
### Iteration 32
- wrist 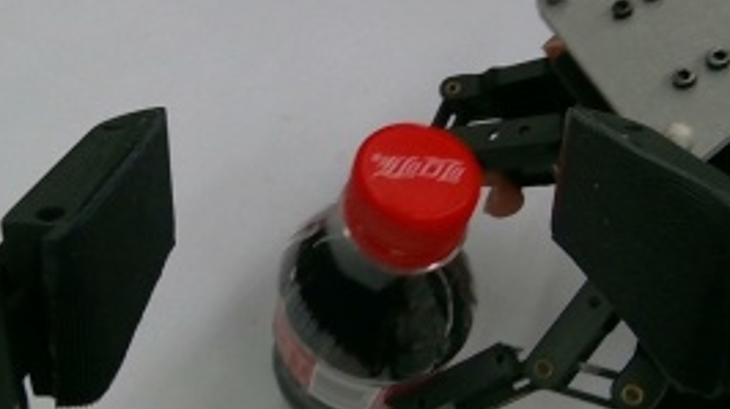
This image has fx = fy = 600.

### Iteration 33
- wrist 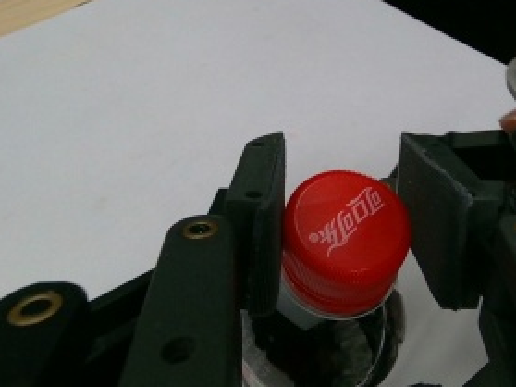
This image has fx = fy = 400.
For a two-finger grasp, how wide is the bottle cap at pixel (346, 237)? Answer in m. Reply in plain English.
0.028 m
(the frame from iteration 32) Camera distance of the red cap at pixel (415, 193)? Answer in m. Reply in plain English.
It's about 0.138 m away.
